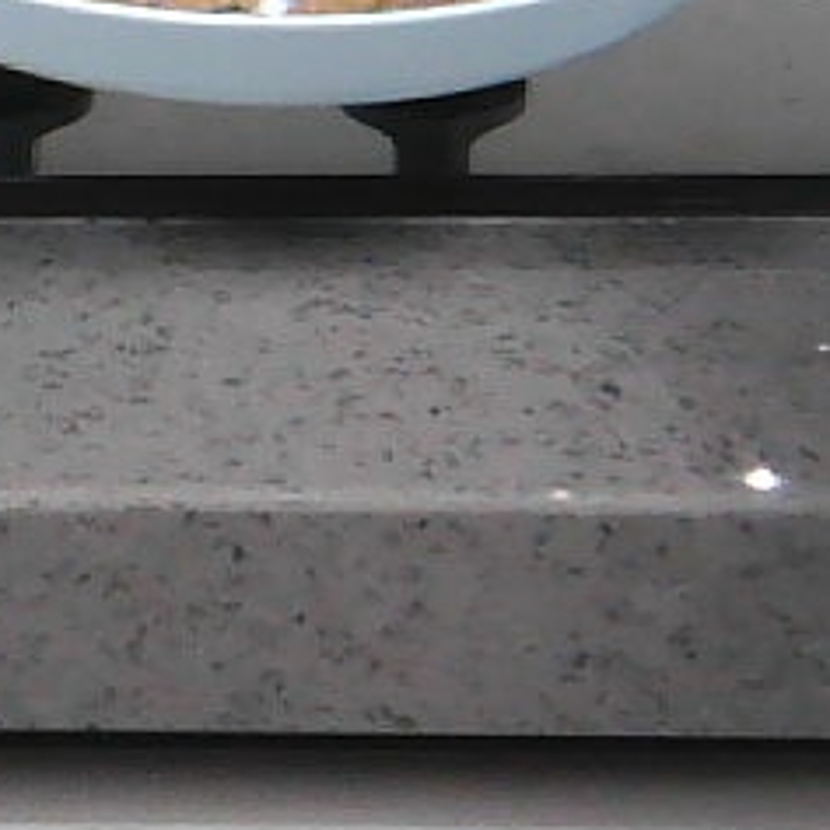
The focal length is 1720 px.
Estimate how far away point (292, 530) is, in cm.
23.3
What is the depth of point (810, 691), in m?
0.242
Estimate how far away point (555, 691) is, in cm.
24.3
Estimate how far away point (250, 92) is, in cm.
24.8
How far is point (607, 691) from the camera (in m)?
0.243
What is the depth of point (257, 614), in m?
0.239
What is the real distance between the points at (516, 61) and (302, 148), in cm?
61.0
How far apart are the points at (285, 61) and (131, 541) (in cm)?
7.0
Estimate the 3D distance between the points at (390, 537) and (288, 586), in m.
0.016
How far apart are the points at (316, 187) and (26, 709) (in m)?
0.111
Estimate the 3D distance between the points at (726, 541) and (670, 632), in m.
0.016
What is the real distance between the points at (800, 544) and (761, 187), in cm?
9.3
